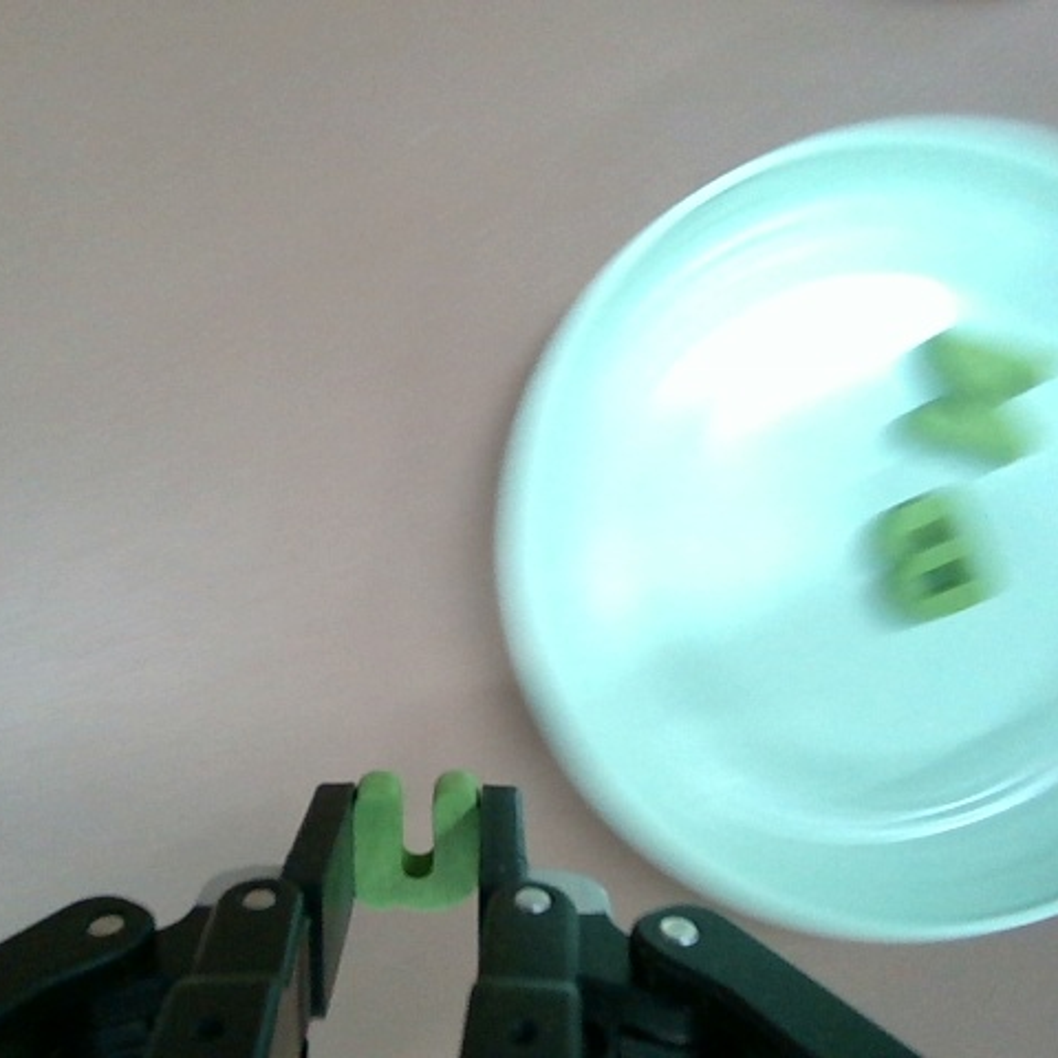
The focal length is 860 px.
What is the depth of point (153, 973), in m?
0.108
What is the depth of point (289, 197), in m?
0.229
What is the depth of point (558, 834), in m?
0.233
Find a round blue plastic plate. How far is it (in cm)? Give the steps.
Pixel: (851, 770)
Edge pixels: (833, 133), (833, 933)
Apparent span = 933 - 133 = 800 px
Physical span ≈ 19.6 cm
Depth = focal length · physical span / apparent span = 860 · 19.6 / 800 = 21.1 cm
